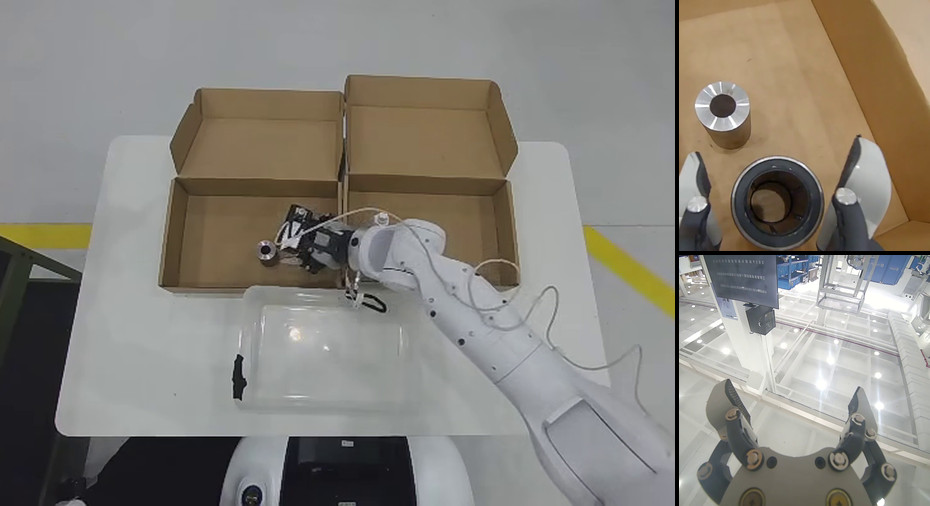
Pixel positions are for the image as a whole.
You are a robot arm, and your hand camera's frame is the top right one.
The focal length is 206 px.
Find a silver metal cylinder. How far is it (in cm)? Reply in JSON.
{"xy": [726, 129], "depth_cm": 13.7}
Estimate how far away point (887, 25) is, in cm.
15.1
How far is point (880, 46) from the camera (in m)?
0.16
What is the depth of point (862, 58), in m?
0.18
